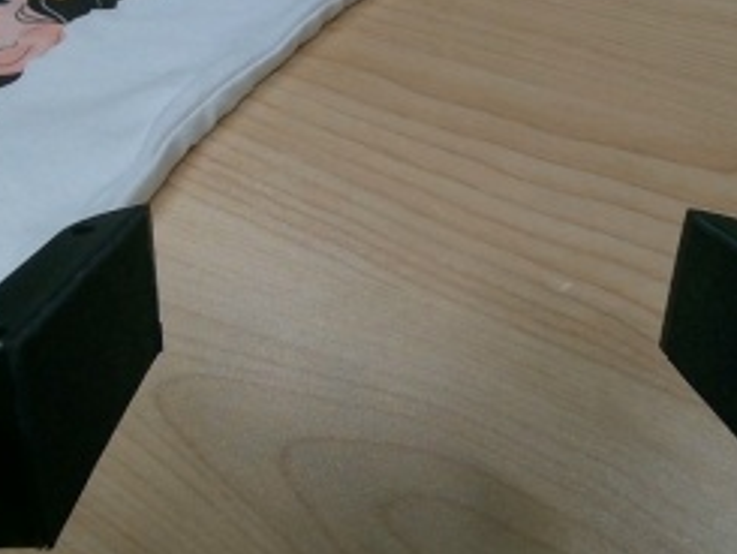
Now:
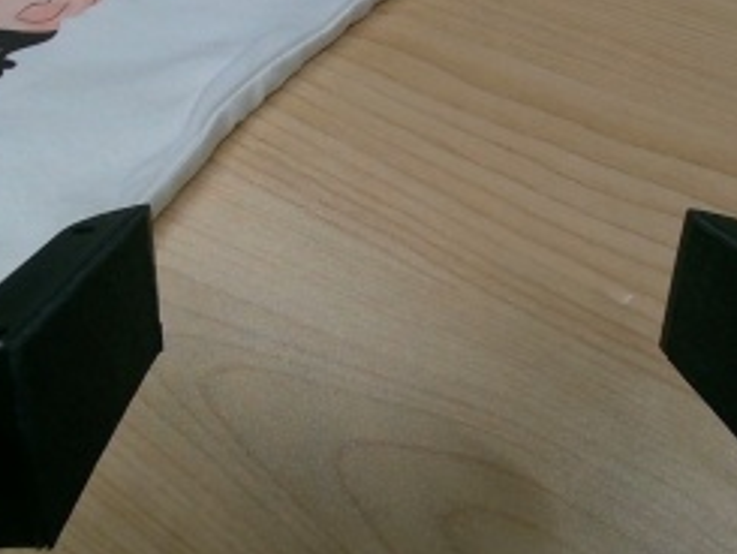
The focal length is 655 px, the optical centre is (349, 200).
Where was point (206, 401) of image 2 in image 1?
[159, 410]
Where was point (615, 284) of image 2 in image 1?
[553, 273]
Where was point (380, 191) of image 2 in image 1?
[327, 200]
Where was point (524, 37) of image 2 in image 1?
[470, 43]
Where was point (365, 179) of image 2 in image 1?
[313, 190]
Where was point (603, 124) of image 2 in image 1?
[544, 121]
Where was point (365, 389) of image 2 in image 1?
[310, 389]
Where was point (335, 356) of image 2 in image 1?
[282, 360]
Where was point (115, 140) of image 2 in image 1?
[75, 170]
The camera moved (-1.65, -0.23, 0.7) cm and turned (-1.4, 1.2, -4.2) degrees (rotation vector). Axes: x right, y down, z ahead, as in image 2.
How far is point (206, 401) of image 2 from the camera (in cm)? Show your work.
Match in image 1: (159, 410)
Lens distortion: small
Without the rotation = (159, 410) rotated by (1.4, -1.2, 4.2) degrees = (131, 379)
Disparity in x = 131 - 206 = -75 px
Pixels from centre = 131 - 349 = -218 px
Depth = (focal length · move right - pixels from centre · move ahead) / disparity = (655 · (-1.65) - (-218) · 0.7) / (-75) = (-1080.75 - (-152.6)) / (-75) = -928.15 / (-75) = 12.4 cm
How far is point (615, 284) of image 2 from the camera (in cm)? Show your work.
Match in image 1: (553, 273)
Lens distortion: small
Without the rotation = (553, 273) rotated by (1.4, -1.2, 4.2) degrees = (532, 271)
Disparity in x = 532 - 615 = -83 px
Pixels from centre = 532 - 349 = 183 px
Depth = (focal length · move right - pixels from centre · move ahead) / disparity = (655 · (-1.65) - 183 · 0.7) / (-83) = (-1080.75 - 128.1) / (-83) = -1208.85 / (-83) = 14.6 cm
